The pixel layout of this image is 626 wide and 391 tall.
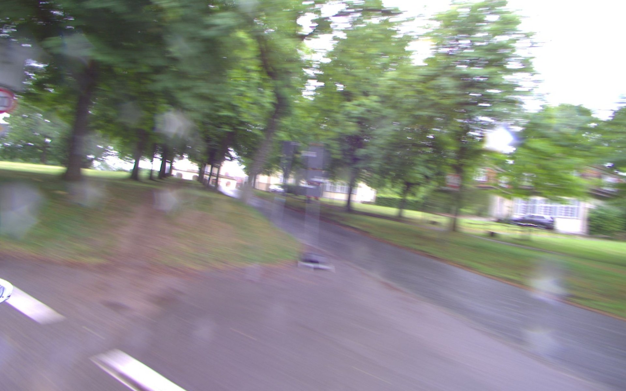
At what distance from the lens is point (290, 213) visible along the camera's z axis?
24.5 meters

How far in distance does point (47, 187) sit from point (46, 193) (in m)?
0.45

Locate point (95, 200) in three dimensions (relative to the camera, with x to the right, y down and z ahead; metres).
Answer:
(-5.39, -0.09, 7.92)

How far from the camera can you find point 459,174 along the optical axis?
50.4 ft

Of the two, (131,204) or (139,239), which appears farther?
(131,204)

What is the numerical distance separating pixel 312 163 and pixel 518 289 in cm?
628

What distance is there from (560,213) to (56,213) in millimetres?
43447

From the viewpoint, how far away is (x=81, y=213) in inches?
284

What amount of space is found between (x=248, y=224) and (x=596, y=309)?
879cm

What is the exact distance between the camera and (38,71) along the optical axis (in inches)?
428

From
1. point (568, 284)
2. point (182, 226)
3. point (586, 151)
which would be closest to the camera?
point (182, 226)

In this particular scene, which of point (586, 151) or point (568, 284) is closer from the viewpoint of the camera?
point (568, 284)

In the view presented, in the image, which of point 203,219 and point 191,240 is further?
point 203,219

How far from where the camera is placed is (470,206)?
44.4 metres

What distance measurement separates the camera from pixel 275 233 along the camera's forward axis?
1004 cm

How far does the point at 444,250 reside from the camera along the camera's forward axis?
13.3m

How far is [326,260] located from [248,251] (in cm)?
187

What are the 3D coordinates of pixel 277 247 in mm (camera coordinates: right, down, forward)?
(-983, 1119, 8696)

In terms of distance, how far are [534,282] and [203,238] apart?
9321 millimetres

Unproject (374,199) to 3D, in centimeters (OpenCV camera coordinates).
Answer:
(1199, -100, 6467)

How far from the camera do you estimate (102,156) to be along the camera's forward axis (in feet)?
249

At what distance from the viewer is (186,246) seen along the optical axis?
6.96 meters

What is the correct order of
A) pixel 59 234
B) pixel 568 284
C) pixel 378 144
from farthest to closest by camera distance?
pixel 378 144 → pixel 568 284 → pixel 59 234
